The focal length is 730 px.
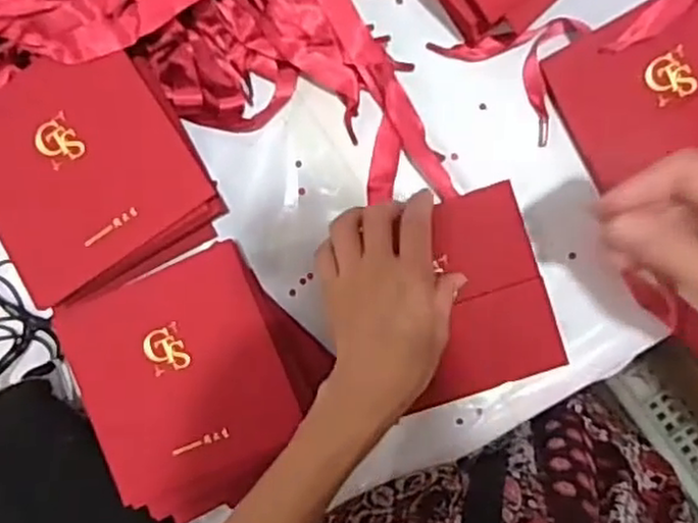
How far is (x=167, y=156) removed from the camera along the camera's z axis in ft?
1.553

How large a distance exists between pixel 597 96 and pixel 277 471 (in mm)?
325

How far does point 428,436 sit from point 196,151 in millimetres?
270

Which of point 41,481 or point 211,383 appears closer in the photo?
point 211,383

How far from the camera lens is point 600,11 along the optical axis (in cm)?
51.2

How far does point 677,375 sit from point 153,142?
2.488 feet

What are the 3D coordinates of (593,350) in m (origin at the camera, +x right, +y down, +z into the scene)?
(0.170, 0.064, 0.526)

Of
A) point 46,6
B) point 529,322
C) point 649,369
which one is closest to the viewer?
point 46,6

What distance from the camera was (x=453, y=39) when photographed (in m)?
0.523

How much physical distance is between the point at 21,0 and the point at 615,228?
1.262 feet

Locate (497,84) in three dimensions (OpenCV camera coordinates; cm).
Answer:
(10.0, -12.1, 52.5)

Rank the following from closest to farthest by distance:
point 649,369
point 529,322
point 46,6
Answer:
1. point 46,6
2. point 529,322
3. point 649,369

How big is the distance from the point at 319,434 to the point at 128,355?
5.84 inches

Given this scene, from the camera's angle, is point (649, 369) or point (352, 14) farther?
point (649, 369)

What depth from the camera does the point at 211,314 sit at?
1.561 feet

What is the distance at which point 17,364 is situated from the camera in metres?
0.533

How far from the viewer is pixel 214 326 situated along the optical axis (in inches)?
18.75

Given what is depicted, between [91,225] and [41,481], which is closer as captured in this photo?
[91,225]

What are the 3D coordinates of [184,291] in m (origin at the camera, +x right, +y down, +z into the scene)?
(-0.111, 0.021, 0.477)

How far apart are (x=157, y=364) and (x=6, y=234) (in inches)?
5.38

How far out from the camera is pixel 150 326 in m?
0.480

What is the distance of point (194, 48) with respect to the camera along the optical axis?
0.522 meters

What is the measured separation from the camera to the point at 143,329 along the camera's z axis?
0.480 meters
